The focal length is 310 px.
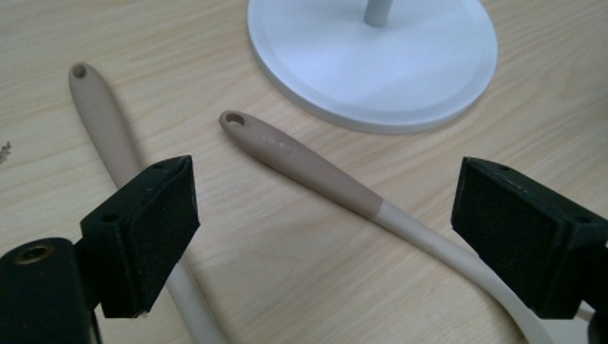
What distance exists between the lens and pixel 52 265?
59 millimetres

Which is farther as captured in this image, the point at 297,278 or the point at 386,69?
the point at 386,69

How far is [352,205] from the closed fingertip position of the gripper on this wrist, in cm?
8.7

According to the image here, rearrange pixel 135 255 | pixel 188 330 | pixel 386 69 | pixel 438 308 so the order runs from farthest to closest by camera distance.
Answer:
pixel 386 69
pixel 438 308
pixel 188 330
pixel 135 255

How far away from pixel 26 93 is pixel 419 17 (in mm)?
306

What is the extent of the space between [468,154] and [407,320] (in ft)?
0.411

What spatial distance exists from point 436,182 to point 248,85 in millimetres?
153

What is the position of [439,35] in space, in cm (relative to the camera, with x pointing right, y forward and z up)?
(11.4, 25.9, 11.5)

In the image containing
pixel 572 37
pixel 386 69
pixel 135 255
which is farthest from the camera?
pixel 572 37

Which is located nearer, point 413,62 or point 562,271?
point 562,271

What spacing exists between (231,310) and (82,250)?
122 millimetres

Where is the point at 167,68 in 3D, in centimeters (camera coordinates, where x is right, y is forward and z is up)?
(-10.3, 23.4, 7.9)

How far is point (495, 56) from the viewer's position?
0.254m

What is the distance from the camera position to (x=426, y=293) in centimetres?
18.4

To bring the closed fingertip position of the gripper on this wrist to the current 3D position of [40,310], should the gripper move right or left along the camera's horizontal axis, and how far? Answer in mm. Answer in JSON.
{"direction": "left", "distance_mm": 52}

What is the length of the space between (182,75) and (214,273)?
0.481ft

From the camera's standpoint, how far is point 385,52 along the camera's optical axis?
0.808 feet

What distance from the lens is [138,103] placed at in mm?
219

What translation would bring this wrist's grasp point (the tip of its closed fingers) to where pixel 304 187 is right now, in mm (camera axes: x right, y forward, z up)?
(-9, 93, -8)

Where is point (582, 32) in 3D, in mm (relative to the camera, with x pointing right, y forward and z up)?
(265, 294, 133)

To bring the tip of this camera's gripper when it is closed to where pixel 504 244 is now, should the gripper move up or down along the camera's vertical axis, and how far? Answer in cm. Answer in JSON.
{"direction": "down", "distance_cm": 1.7}

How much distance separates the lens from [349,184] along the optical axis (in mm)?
194

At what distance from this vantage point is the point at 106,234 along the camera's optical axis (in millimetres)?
64

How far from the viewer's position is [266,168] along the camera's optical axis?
208 mm

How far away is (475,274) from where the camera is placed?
184mm

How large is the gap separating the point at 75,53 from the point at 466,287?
1.037 feet

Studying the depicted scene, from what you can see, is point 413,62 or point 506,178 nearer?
point 506,178
